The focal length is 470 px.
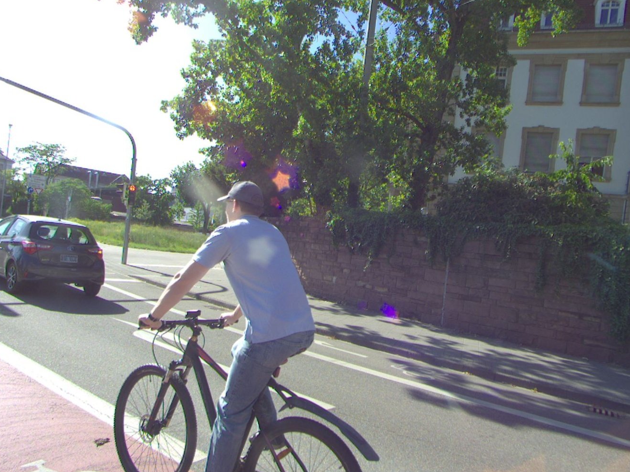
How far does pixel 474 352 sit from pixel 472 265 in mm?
2587

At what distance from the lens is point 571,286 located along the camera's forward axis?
943cm

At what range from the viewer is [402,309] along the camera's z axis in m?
12.0

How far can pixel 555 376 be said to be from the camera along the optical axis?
7.52 meters

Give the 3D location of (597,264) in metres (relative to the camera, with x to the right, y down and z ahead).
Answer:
(5.48, 0.54, 9.10)

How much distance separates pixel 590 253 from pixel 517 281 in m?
1.50

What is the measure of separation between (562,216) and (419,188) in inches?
361

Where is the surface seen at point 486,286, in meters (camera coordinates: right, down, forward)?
(3.86, 1.11, 10.51)

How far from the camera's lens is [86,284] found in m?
9.56

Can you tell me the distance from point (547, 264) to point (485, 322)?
1.80 meters

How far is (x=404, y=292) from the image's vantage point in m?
12.0

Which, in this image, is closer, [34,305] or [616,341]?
[34,305]

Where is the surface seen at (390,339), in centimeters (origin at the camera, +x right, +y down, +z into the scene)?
(148, 195, 905)

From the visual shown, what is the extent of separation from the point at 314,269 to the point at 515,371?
645 cm

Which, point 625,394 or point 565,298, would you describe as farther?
point 565,298

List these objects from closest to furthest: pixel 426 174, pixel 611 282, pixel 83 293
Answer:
pixel 611 282 → pixel 83 293 → pixel 426 174

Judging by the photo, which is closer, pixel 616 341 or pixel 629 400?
pixel 629 400

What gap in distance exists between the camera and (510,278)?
32.9 ft

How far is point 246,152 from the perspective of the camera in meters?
17.4

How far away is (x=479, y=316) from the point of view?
10583mm

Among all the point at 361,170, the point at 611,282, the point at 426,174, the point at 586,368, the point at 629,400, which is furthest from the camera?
the point at 426,174

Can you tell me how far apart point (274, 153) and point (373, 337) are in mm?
11931

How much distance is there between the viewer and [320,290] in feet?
7.55
